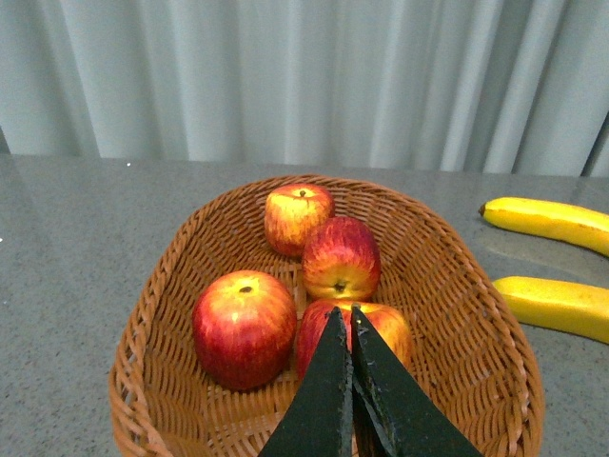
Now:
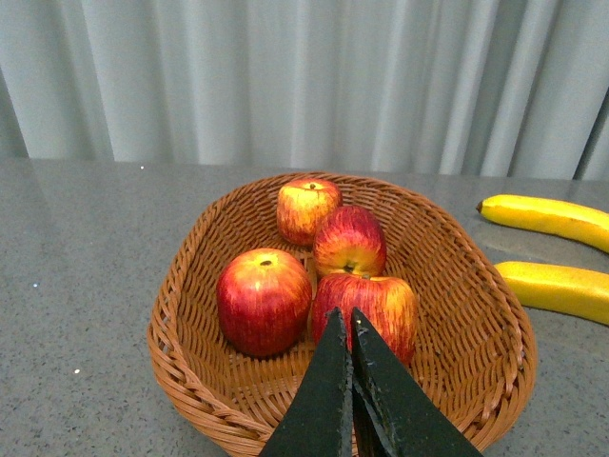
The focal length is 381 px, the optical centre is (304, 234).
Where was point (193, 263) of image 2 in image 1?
[169, 285]
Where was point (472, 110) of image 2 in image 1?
[475, 104]
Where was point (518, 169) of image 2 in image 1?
[523, 165]
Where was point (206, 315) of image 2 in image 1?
[181, 344]
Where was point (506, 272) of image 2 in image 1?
[510, 289]
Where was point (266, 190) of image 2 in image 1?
[254, 196]
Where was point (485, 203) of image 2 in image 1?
[488, 206]
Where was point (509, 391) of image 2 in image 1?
[513, 452]
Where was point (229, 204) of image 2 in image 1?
[213, 212]
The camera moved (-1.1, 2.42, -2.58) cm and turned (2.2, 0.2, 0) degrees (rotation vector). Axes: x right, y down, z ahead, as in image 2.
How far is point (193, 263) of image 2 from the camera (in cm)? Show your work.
Same point in image 1: (169, 285)
Lens distortion: small
Without the rotation = (169, 285) rotated by (-2.2, -0.2, 0) degrees = (167, 300)
Parallax in y = 300 - 263 = 37 px
Pixels from centre = 300 - 234 = 66 px
Depth = (focal length * move down - pixels from centre * move ahead) / parallax = (381 * 2.42 - 66 * (-2.58)) / 37 = (922.02 - (-170.28)) / 37 = 1092.3 / 37 = 29.5 cm
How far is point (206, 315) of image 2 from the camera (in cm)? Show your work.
Same point in image 1: (181, 344)
Lens distortion: small
Without the rotation = (181, 344) rotated by (-2.2, -0.2, 0) degrees = (178, 360)
Parallax in y = 360 - 315 = 45 px
Pixels from centre = 360 - 234 = 126 px
Depth = (focal length * move down - pixels from centre * move ahead) / parallax = (381 * 2.42 - 126 * (-2.58)) / 45 = (922.02 - (-325.08)) / 45 = 1247.1 / 45 = 27.7 cm
